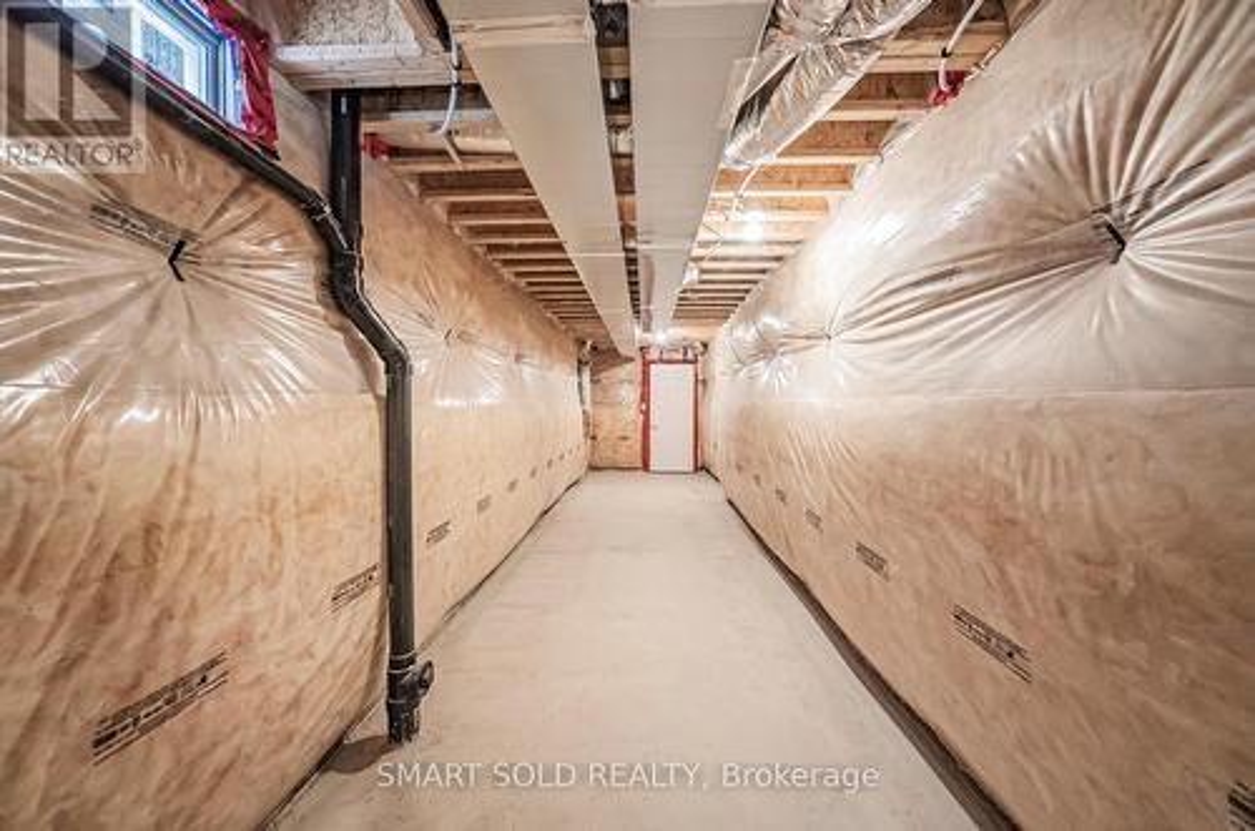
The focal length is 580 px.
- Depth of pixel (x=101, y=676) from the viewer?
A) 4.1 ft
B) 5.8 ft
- A) 4.1 ft
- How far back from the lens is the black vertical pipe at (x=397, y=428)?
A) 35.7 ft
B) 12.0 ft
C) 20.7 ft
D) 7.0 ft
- D) 7.0 ft
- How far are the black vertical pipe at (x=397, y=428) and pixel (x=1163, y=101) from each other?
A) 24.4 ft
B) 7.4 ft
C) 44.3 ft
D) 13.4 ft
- B) 7.4 ft
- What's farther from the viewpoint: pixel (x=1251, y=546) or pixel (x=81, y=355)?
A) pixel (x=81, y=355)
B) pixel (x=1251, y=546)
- A) pixel (x=81, y=355)
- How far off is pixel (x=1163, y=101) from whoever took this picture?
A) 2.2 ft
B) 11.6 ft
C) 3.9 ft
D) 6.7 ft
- C) 3.9 ft
